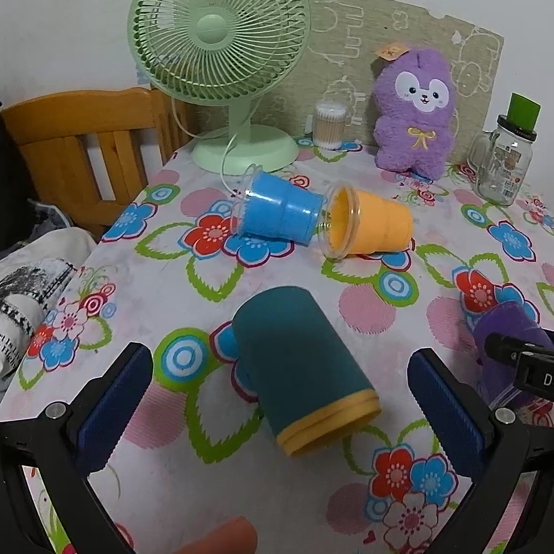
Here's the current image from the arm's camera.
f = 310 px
If a lamp at the camera lit two equally pale objects, which would get less light, the purple cup at (506, 318) or the purple plush toy?

the purple plush toy

To make the orange cup at (359, 221) bump the green cap at (523, 113) by a sideways shove, should the shove go leftward or rightward, as the camera sees it?

rightward

Tap the orange cup at (359, 221) on its right side, camera view. Does the orange cup at (359, 221) end up closer or farther, relative to the blue cup at (271, 208)?

closer

Which way in the image would the blue cup at (271, 208) need to slide to cover the purple plush toy, left or right?

right

Which side of the purple plush toy, left or right, should a spoon go if it must sit between the purple plush toy and the green cap at (523, 113) in the picture?

right

With the gripper at the image centre, which of its sides is more likely to bump the purple cup at (506, 318), left or right?

right

